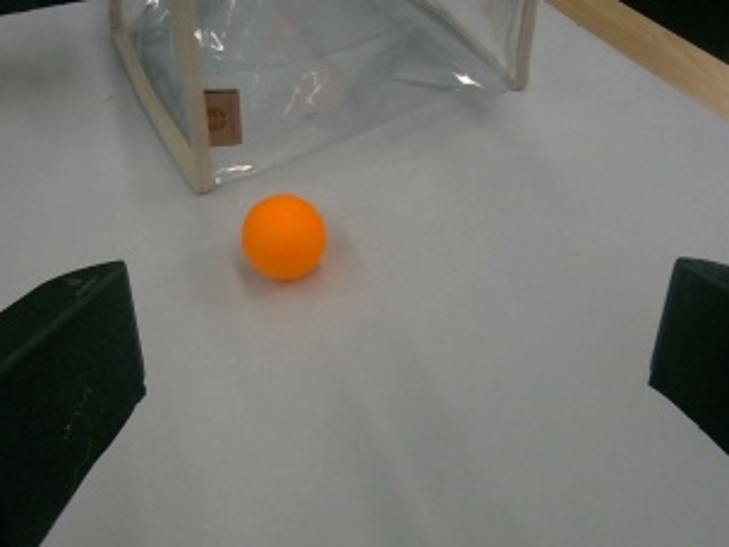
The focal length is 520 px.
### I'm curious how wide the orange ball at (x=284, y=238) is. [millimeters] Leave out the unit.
38

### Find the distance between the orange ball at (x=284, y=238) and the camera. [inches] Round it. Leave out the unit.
9

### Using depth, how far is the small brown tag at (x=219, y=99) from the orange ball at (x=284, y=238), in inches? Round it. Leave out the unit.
3

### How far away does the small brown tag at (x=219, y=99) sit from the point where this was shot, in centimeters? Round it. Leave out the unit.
27

